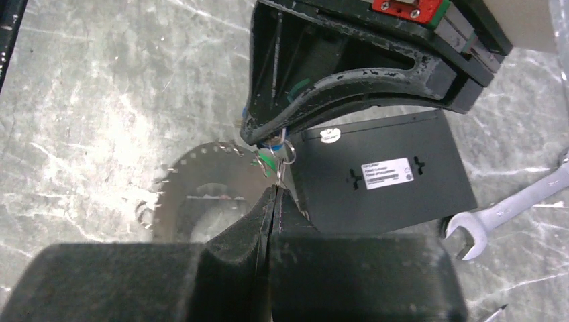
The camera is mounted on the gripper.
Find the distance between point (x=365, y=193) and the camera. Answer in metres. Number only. 0.246
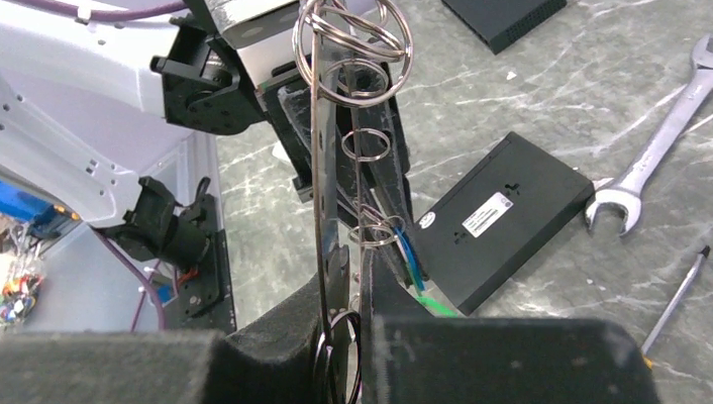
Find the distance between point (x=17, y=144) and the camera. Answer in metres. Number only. 0.412
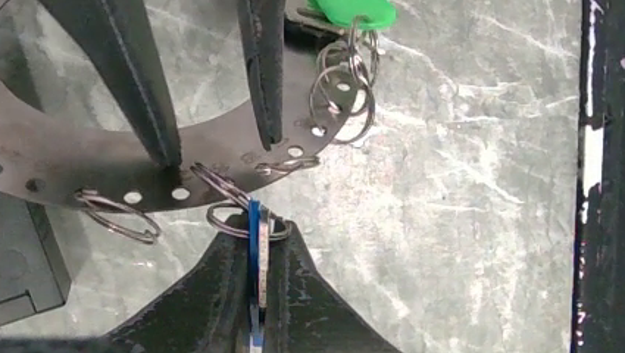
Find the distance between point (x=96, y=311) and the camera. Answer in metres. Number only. 0.259
